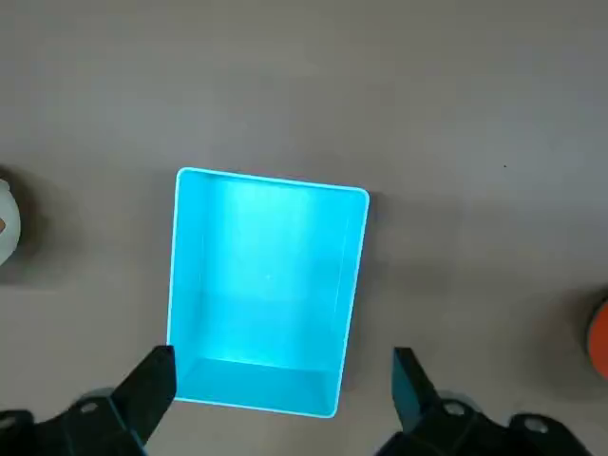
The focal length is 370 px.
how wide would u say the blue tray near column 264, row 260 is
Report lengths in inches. 9.5 in
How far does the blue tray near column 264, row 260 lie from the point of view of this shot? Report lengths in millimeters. 573 mm
